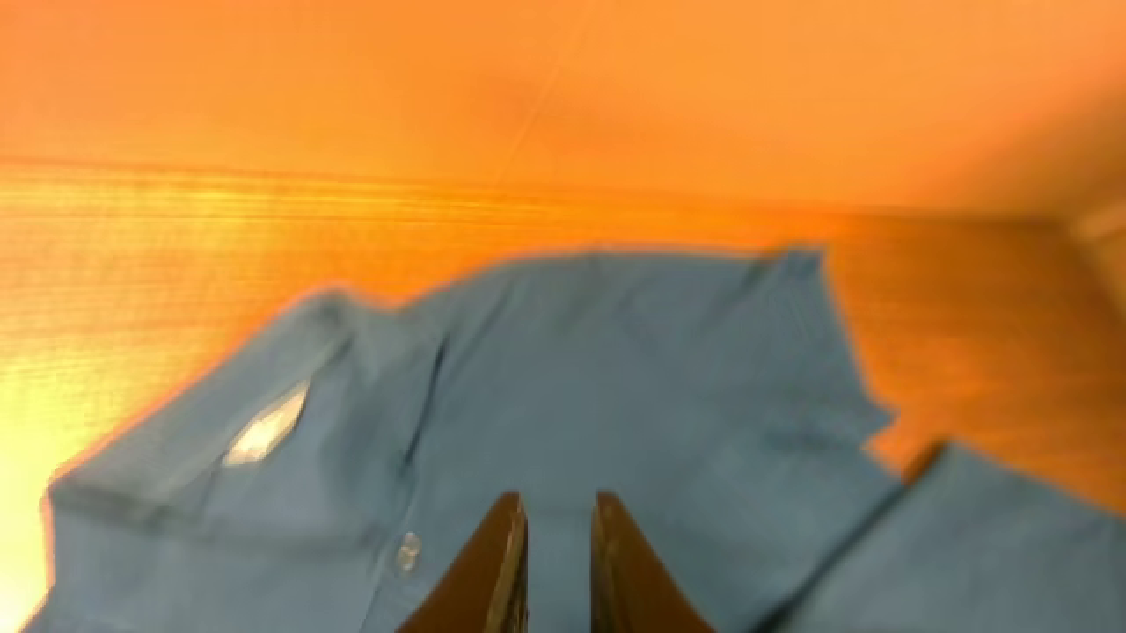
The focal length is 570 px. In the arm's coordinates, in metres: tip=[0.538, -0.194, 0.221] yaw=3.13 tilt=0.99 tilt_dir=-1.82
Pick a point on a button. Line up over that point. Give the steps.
Button: at (409, 549)
Going straight down, the gripper lands at: (398, 586)
Offset right in the image ~ 0.003 m
Offset up in the image ~ 0.017 m
Image right, in the arm's axes = (cos(yaw), sin(yaw)) = (cos(3.13), sin(3.13)) = (-1.000, 0.012)
Image up, in the arm's axes = (-sin(yaw), cos(yaw)) = (-0.012, -1.000)
Move = offset right * image right + offset up * image up = 0.003 * (-1.000, 0.012) + 0.017 * (-0.012, -1.000) = (-0.003, -0.017) m
Target = tip + move = (0.538, -0.194) + (-0.003, -0.017) = (0.535, -0.211) m
Length of the move = sqrt((-0.003)**2 + (-0.017)**2) = 0.017 m
Lined up to begin with (within 0.02 m)? 0.017 < 0.02, so yes
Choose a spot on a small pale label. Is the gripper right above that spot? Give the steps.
Small pale label: at (264, 428)
Going straight down, the gripper lands at: (398, 586)
Offset right in the image ~ -0.078 m
Offset up in the image ~ 0.071 m
Image right, in the arm's axes = (cos(yaw), sin(yaw)) = (cos(3.13), sin(3.13)) = (-1.000, 0.012)
Image up, in the arm's axes = (-sin(yaw), cos(yaw)) = (-0.012, -1.000)
Move = offset right * image right + offset up * image up = -0.078 * (-1.000, 0.012) + 0.071 * (-0.012, -1.000) = (0.077, -0.072) m
Target = tip + move = (0.538, -0.194) + (0.077, -0.072) = (0.615, -0.266) m
Length of the move = sqrt(0.077**2 + (-0.072)**2) = 0.105 m
Lined up (within 0.02 m)? 0.105 >= 0.02, so no
